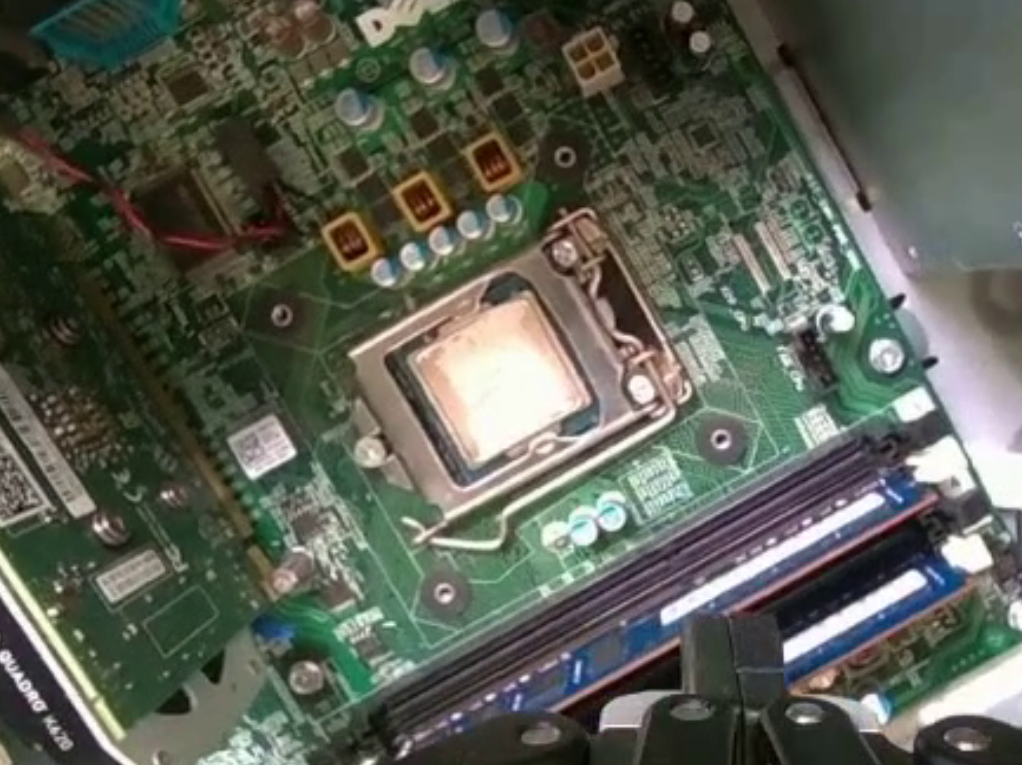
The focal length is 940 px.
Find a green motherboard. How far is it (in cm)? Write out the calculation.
Pixel: (440, 272)
Edge pixels: (162, 42), (492, 631)
Size in pixels = √((492 − 162)² + (631 − 42)²) = 675 px
Actual size ≈ 15.6 cm
Distance from the camera = focal length × actual size ÷ size in pixels = 940 × 15.6 ÷ 675 = 21.7 cm
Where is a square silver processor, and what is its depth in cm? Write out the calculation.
Pixel: (539, 371)
Edge pixels: (381, 466), (645, 301)
Size in pixels = √((645 − 381)² + (466 − 301)²) = 311 px
Actual size ≈ 7.2 cm
Distance from the camera = focal length × actual size ÷ size in pixels = 940 × 7.2 ÷ 311 = 21.8 cm
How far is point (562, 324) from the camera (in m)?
0.21
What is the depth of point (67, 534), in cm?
16.0
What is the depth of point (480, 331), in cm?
21.1
